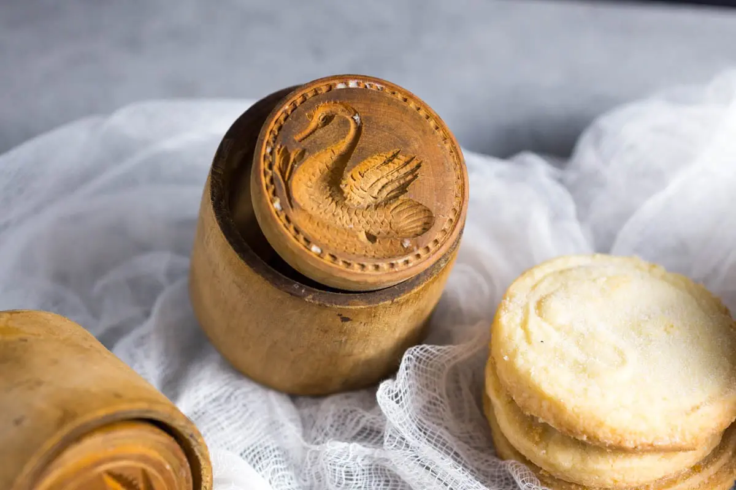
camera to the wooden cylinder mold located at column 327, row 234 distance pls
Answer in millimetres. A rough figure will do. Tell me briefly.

About 301 mm.

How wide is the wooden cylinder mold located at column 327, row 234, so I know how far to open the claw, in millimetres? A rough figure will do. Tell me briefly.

It's about 64 mm across.

